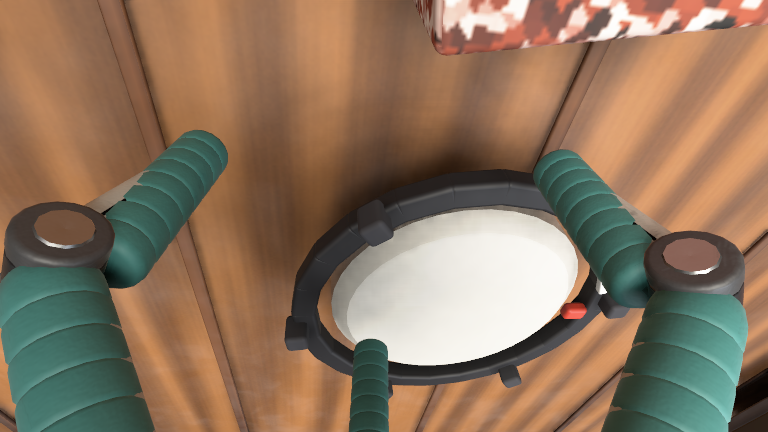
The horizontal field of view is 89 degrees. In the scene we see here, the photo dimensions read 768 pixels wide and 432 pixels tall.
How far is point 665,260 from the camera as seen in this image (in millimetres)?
69

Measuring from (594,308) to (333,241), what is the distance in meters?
0.140

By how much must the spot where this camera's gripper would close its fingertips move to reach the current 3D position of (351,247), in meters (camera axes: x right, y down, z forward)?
(-0.010, 0.005, 0.020)

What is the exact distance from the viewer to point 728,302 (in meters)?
0.062

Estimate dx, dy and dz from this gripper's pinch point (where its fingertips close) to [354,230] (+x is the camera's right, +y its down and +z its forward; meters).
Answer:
(-0.009, -0.002, 0.014)

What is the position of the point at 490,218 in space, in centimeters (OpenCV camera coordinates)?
(4.2, 0.1, 15.3)

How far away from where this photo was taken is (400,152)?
0.186 metres

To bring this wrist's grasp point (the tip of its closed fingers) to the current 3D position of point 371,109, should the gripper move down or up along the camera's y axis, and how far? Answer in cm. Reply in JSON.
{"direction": "up", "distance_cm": 5.3}

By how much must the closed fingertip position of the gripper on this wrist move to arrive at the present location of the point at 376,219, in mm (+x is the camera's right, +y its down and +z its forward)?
(-1, -6, 2)

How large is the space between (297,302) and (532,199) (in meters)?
0.105

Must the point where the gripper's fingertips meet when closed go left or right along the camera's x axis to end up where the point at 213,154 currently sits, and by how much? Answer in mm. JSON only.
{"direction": "left", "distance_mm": 42}

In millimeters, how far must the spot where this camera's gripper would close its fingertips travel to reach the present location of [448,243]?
38

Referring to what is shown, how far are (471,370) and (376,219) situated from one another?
0.482ft

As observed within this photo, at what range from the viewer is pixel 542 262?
0.170 metres

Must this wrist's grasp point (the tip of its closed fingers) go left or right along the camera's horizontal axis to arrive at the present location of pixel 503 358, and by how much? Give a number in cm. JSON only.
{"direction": "right", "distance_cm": 7.2}

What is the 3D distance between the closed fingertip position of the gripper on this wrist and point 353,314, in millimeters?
66

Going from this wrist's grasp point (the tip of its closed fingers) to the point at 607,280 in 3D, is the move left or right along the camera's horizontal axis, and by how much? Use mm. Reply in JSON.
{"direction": "right", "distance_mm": 46}

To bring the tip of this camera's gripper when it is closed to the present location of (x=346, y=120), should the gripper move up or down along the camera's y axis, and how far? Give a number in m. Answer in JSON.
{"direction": "up", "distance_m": 0.049}

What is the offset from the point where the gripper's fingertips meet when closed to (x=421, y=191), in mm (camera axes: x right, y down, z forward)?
(15, -16, 8)

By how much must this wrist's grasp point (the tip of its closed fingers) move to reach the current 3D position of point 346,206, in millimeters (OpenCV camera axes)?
(-18, -12, 76)
